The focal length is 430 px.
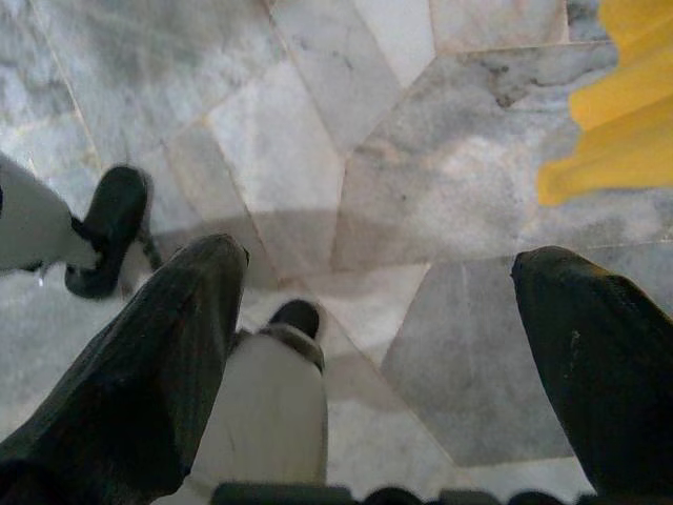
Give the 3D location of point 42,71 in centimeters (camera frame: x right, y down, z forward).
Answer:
(-41.6, -25.3, 60.5)

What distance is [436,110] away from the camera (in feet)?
2.06

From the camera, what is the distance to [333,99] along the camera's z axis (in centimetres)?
62.5

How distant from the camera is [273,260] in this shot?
0.62m

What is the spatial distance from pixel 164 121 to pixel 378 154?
1.020 feet

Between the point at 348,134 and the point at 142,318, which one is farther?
the point at 348,134

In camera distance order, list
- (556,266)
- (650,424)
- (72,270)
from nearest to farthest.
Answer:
(650,424) → (556,266) → (72,270)

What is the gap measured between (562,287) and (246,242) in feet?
1.87

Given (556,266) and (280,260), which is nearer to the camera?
(556,266)

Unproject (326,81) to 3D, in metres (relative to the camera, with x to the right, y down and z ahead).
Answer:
(-0.015, -0.245, 0.624)

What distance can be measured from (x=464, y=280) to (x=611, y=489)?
0.58m

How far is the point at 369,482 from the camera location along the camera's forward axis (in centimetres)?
62.3

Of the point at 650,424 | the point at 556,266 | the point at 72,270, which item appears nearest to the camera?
the point at 650,424

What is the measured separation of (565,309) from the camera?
0.08m

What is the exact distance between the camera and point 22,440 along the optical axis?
0.176 feet

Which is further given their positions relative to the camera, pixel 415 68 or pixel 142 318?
pixel 415 68

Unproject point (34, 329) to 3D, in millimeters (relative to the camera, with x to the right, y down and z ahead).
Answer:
(-430, 113, 608)

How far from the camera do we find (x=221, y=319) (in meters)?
0.08

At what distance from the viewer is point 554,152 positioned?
63.5cm

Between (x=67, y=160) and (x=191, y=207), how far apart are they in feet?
0.61

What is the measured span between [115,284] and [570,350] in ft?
2.07

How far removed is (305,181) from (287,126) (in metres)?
0.08

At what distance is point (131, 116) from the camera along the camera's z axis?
2.008 ft
